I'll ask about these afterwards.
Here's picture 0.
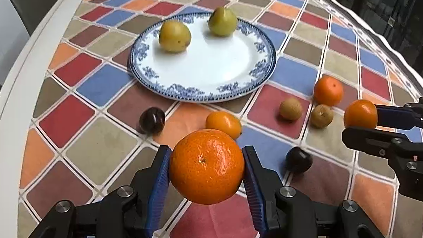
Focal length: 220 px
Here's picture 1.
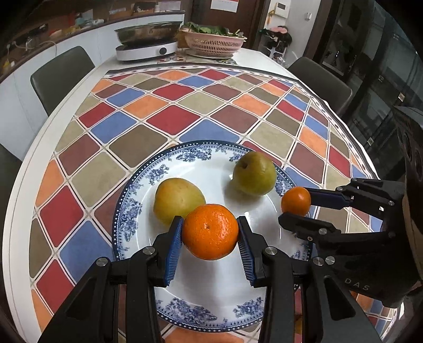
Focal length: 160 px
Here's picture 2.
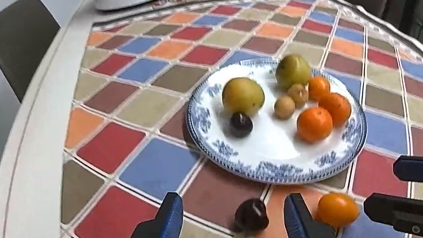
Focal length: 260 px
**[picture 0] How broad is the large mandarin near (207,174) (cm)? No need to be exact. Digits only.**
4

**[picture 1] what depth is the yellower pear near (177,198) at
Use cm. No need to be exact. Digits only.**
13

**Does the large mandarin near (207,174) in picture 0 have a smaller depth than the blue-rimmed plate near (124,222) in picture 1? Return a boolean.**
true

